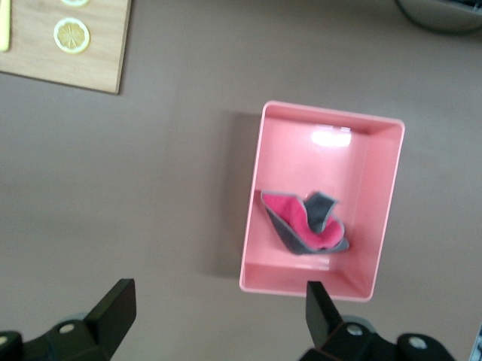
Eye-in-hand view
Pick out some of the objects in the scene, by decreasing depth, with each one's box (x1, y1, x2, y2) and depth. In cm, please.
1. pink plastic bin: [239, 102, 404, 301], 58.9 cm
2. pink and gray cloth: [261, 191, 349, 254], 57.6 cm
3. wooden cutting board: [0, 0, 131, 93], 50.9 cm
4. lemon slice: [53, 17, 90, 54], 50.9 cm

